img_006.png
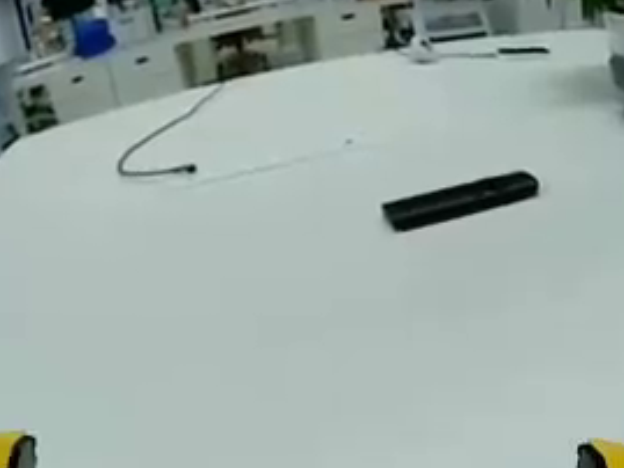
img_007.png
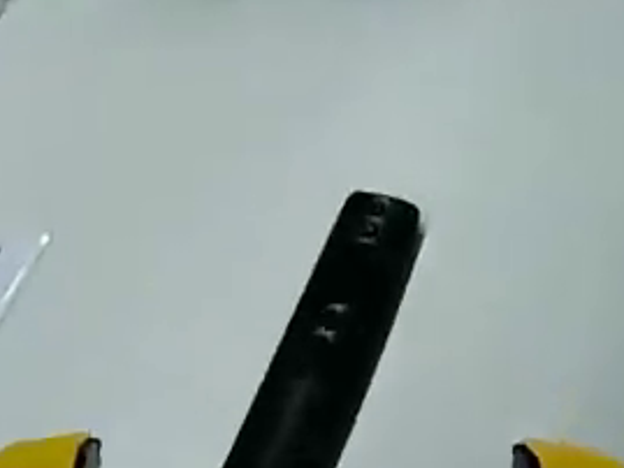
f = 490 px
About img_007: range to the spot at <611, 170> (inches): 8.8
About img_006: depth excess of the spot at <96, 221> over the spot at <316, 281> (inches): 6.3
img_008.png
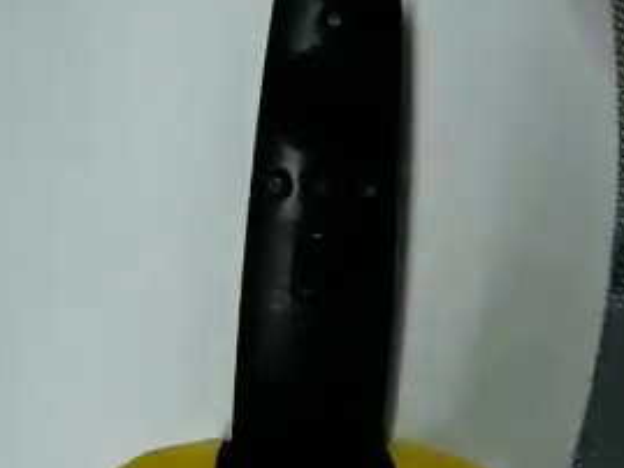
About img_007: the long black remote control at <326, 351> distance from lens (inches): 7.7
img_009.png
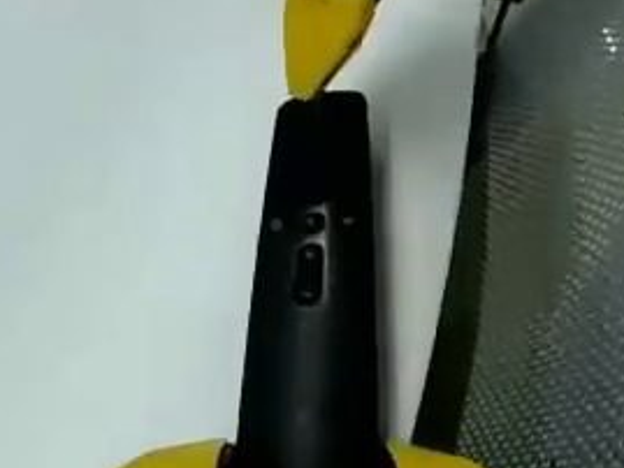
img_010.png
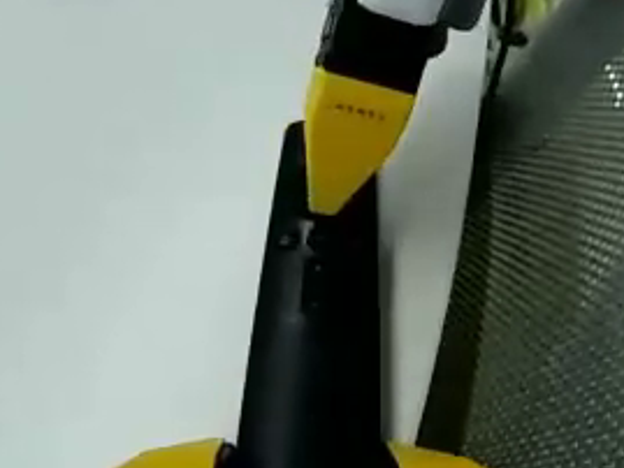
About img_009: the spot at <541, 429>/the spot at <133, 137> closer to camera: spot at <541, 429>
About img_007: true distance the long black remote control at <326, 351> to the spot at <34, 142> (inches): 11.4
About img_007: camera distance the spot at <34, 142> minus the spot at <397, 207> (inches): 4.4
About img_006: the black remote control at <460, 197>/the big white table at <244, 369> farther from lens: black remote control
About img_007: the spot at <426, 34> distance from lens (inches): 12.0
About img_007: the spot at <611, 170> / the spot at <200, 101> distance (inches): 10.1
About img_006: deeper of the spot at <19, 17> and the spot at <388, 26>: spot at <19, 17>
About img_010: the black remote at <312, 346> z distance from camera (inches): 5.2
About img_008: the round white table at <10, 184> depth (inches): 5.4
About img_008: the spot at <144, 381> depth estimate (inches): 5.0
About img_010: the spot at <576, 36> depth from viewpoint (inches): 7.3
